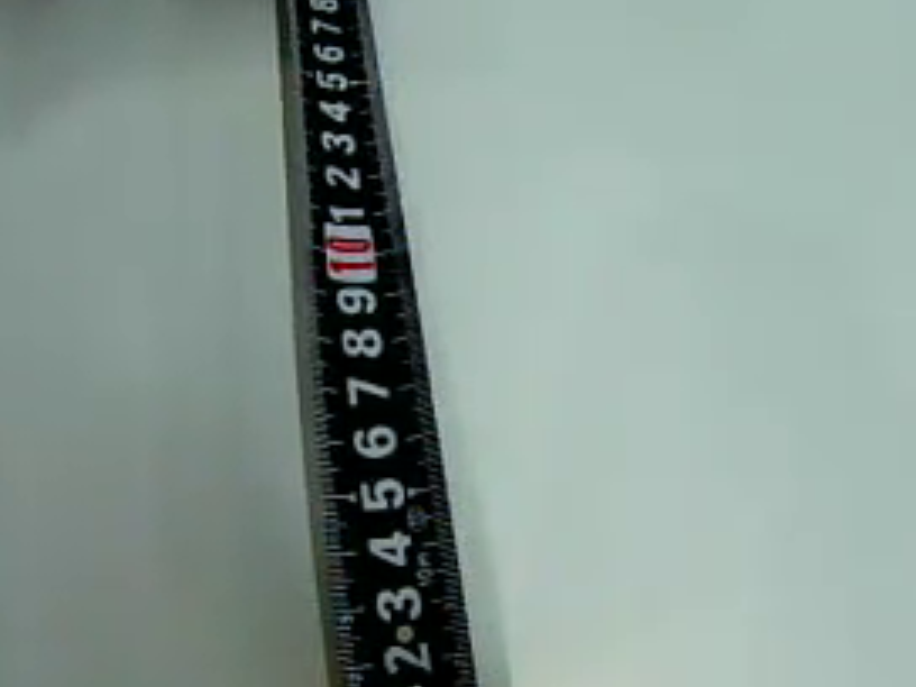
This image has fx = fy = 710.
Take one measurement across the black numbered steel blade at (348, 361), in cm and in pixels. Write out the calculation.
Physical size ≈ 2.2 cm
Edges: (302, 368), (422, 350)
Size in pixels = √((422 - 302)² + (368 - 350)²) = 121 px
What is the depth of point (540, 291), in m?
0.149
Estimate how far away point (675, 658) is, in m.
0.126
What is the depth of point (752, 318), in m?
0.145
